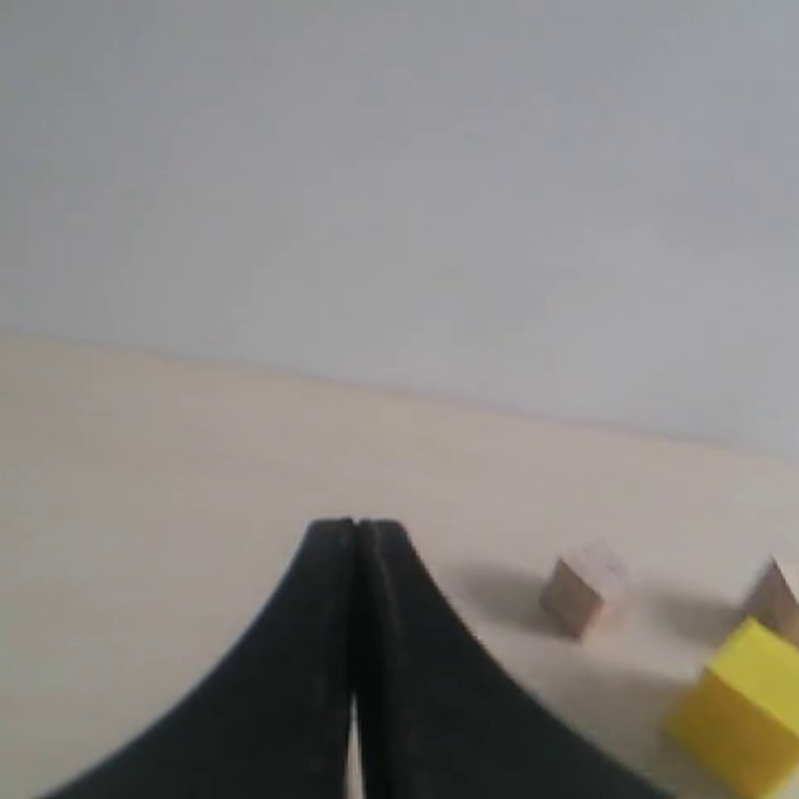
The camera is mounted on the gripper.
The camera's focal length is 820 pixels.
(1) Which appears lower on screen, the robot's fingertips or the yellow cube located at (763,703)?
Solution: the yellow cube located at (763,703)
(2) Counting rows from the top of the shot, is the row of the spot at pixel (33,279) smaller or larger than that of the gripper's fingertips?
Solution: smaller
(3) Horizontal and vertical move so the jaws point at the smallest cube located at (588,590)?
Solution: 13.8 cm to the right; 23.0 cm down
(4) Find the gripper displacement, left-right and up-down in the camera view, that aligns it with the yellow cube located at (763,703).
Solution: 20.0 cm to the right; 22.9 cm down
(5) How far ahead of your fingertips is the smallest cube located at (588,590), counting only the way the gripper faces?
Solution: ~31.5 cm
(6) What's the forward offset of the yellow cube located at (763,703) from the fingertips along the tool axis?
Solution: ~22.3 cm
